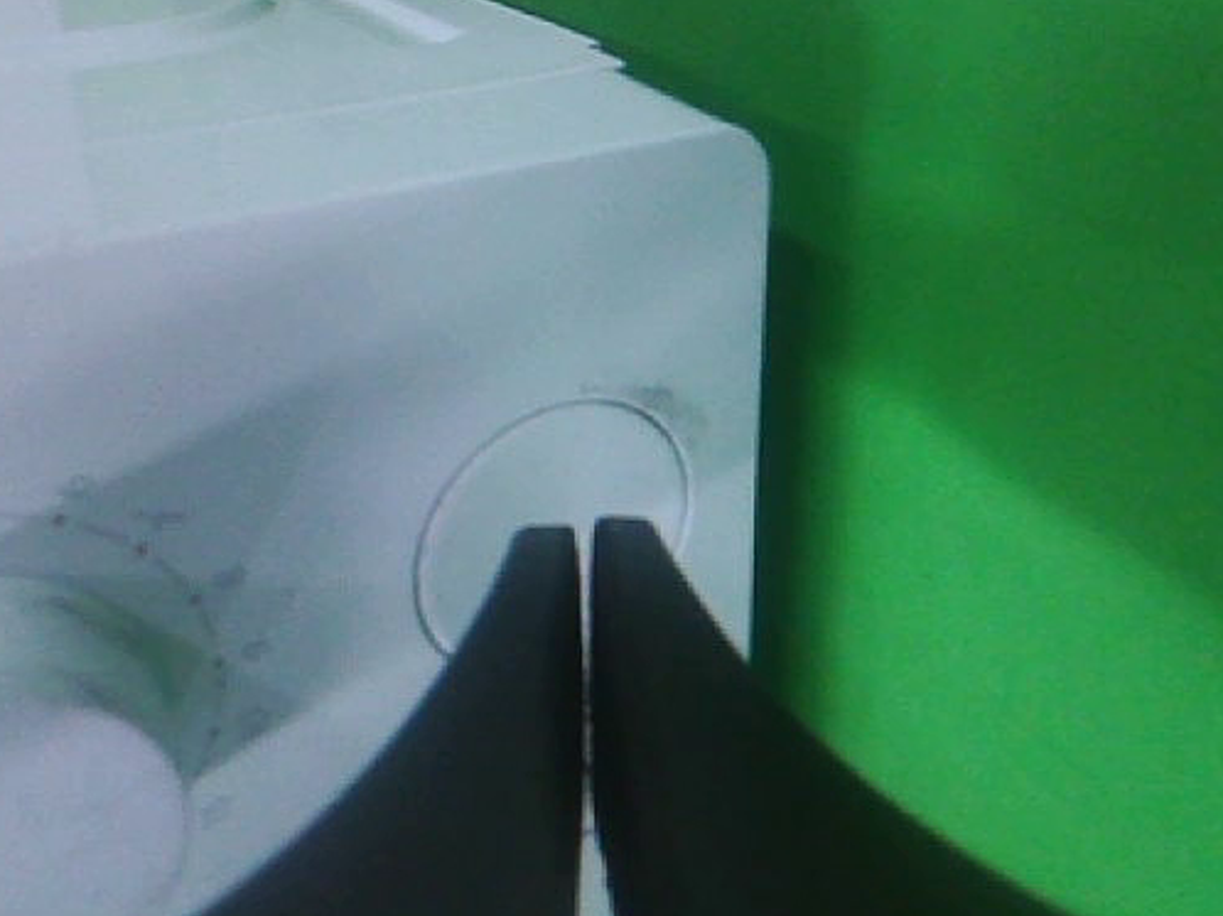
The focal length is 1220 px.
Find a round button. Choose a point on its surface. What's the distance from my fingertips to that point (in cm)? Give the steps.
Where the fingertips would meet: at (558, 611), depth ≈ 12.0 cm
Round button: at (573, 462), depth ≈ 13.8 cm
Ahead = object depth - fingertip depth = 13.8 - 12.0 = 1.8 cm
Right of the fingertips ≈ 0.2 cm
Down from the fingertips ≈ -1.2 cm
Total distance = sqrt(ahead^2 + right^2 + down^2) = sqrt(1.8^2 + 0.2^2 + (-1.2)^2) = 2.2 cm
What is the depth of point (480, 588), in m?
0.10
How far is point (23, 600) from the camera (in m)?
0.11
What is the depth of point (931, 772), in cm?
15.4
